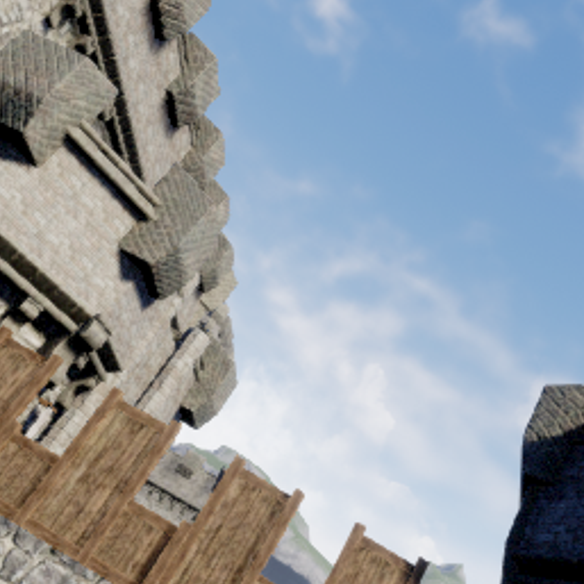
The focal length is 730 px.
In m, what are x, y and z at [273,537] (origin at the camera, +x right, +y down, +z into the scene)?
(-0.22, 3.28, 9.58)

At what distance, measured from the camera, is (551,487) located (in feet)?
38.5

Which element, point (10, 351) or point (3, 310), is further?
point (3, 310)

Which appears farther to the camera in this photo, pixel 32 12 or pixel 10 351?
pixel 32 12

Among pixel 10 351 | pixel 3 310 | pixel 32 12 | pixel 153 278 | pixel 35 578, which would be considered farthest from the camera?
pixel 32 12

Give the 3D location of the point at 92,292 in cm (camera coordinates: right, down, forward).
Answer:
(-357, 3, 1331)

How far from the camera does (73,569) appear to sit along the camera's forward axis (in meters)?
9.40

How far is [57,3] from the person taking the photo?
15462mm

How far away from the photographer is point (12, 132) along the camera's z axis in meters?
12.3

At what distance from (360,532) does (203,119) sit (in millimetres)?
16706

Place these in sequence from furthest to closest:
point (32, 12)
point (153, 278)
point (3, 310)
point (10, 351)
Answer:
point (32, 12) → point (153, 278) → point (3, 310) → point (10, 351)

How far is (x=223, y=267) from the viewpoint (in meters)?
28.4

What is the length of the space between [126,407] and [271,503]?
99.2 inches

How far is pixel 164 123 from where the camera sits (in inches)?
815

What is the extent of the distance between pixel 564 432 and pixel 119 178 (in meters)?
9.14

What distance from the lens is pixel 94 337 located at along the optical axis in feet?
43.3

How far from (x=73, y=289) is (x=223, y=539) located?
222 inches

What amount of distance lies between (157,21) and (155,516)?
1265 centimetres

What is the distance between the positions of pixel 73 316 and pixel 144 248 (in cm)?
176

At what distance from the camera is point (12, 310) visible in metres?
12.8

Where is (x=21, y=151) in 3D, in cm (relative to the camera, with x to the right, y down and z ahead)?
(-453, -235, 1261)

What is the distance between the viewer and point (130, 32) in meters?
17.5
